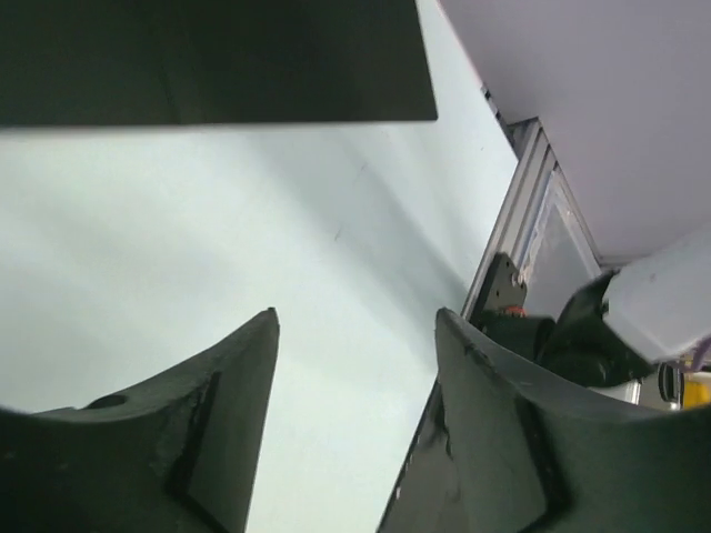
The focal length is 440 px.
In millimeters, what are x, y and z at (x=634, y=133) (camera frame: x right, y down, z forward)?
(331, -164, 517)

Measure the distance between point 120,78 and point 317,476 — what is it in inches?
10.34

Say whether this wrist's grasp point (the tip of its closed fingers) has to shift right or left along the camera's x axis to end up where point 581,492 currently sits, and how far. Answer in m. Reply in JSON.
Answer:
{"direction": "right", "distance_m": 0.031}

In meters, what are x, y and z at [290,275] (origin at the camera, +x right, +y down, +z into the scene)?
(-0.045, 0.004, 0.285)

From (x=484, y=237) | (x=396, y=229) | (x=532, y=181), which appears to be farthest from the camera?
(x=532, y=181)

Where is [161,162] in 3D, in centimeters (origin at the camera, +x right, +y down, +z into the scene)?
(-10.7, -5.8, 23.2)

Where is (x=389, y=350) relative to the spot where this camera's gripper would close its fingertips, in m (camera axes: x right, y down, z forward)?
(0.026, 0.047, 0.198)

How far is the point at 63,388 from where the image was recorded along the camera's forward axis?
193mm

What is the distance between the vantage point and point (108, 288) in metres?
0.209

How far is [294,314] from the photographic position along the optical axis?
286 mm

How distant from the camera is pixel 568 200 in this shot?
62.6 centimetres

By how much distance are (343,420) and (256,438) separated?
0.661 ft

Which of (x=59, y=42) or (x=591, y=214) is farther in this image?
(x=591, y=214)

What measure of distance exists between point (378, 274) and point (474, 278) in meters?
0.147

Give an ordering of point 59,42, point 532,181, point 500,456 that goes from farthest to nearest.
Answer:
point 532,181 → point 59,42 → point 500,456

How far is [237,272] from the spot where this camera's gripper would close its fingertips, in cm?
13.1

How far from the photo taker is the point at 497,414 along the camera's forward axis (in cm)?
8.2

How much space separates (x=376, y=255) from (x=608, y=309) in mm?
172

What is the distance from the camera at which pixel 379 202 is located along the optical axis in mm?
355

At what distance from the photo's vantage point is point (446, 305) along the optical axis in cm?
40.8

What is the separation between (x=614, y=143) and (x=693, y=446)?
0.601m

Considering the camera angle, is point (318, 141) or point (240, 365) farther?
point (318, 141)

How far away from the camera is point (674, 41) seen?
0.429 metres

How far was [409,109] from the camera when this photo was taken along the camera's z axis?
0.393m

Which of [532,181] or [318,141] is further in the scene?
[532,181]

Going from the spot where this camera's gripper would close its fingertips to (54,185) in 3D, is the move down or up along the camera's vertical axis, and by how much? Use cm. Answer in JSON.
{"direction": "up", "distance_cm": 5.6}

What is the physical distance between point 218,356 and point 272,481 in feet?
0.644
